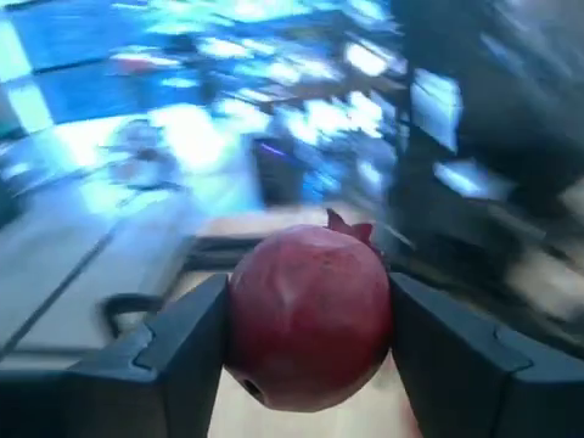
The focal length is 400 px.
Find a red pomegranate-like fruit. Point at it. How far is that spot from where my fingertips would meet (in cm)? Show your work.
Where the fingertips would meet: at (313, 291), depth ≈ 11.0 cm
Red pomegranate-like fruit: at (310, 287), depth ≈ 9.2 cm
Forward = object depth − fingertip depth = 9.2 − 11.0 = -1.8 cm
Right of the fingertips ≈ -0.2 cm
Down from the fingertips ≈ -0.4 cm
Total distance = √(forward² + right² + down²) = √((-1.8)² + (-0.2)² + (-0.4)²) = 1.9 cm
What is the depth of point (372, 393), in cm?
40.7
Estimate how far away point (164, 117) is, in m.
3.460
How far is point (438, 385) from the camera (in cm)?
8.0
